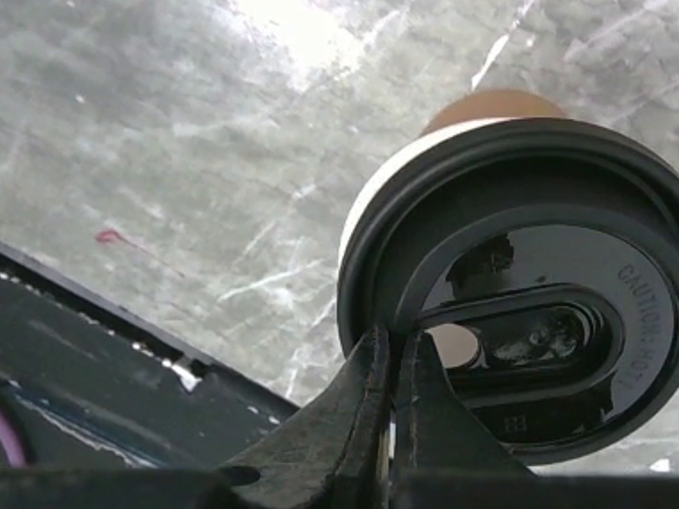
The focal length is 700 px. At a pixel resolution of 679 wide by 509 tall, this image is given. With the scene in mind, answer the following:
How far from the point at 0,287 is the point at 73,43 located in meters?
0.123

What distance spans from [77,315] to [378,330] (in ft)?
0.756

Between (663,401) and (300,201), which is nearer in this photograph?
(663,401)

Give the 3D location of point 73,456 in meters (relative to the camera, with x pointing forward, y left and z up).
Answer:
(0.371, 0.134, -0.103)

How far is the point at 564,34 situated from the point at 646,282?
0.128m

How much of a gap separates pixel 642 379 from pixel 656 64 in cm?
13.2

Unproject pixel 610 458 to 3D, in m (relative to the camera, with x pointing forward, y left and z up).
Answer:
(0.313, -0.126, -0.095)

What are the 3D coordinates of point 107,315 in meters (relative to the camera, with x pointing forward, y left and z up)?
(0.334, 0.105, -0.028)

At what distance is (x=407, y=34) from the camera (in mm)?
248

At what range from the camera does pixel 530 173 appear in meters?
0.138

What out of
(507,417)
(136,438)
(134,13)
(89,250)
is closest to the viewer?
(507,417)

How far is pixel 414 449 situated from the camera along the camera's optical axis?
0.083m

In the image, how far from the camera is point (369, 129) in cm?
26.7

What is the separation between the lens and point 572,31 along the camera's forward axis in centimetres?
23.5

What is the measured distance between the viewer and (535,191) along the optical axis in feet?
0.441

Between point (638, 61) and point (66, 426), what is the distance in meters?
0.310

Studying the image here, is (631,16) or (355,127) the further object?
(355,127)

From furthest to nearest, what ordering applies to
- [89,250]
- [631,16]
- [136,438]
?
[136,438] → [89,250] → [631,16]

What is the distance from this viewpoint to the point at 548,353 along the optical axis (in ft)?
0.509

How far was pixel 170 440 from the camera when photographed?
35.7 centimetres

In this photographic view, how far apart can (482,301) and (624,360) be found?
0.122 ft

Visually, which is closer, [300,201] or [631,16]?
[631,16]

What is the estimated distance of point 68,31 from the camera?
27.5 centimetres
